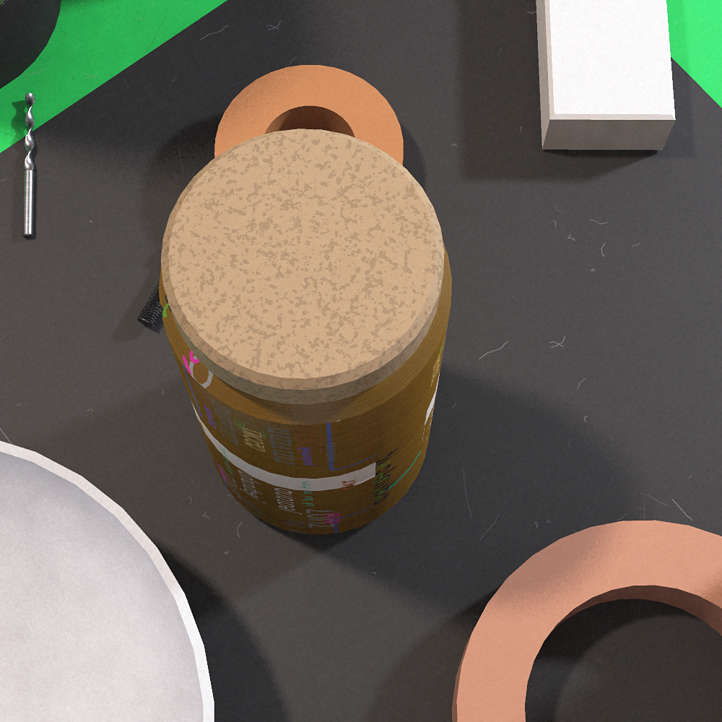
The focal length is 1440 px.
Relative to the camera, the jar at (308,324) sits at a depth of 12.9 in.
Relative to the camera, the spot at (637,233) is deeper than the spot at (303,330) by 6.7 in.
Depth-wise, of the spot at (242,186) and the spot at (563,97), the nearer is the spot at (242,186).
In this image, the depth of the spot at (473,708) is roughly 16.5 in.
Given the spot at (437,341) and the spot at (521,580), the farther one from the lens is the spot at (521,580).
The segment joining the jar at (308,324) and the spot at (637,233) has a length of 8.0 in.
